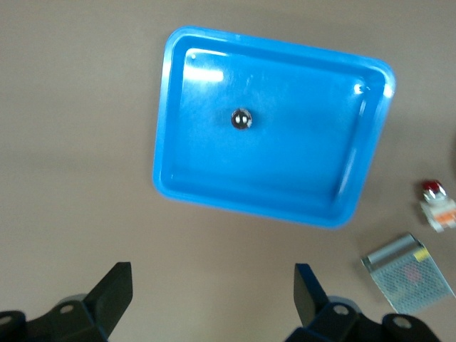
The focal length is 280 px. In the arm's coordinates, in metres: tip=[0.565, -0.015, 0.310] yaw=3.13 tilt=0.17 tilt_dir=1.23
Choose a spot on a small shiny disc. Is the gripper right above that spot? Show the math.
Small shiny disc: at (241, 118)
Where the gripper would land: (234, 164)
Offset right in the image ≈ 0.014 m
Offset up in the image ≈ 0.079 m
Image right, in the arm's axes = (cos(yaw), sin(yaw)) = (cos(3.13), sin(3.13)) = (-1.000, 0.012)
Image up, in the arm's axes = (-sin(yaw), cos(yaw)) = (-0.012, -1.000)
Move = offset right * image right + offset up * image up = 0.014 * (-1.000, 0.012) + 0.079 * (-0.012, -1.000) = (-0.015, -0.079) m
New position = tip + move = (0.565, -0.015) + (-0.015, -0.079) = (0.550, -0.094) m
Length of the move = sqrt((-0.015)^2 + (-0.079)^2) = 0.080 m
Lined up (within 0.02 m)? 0.080 >= 0.02, so no
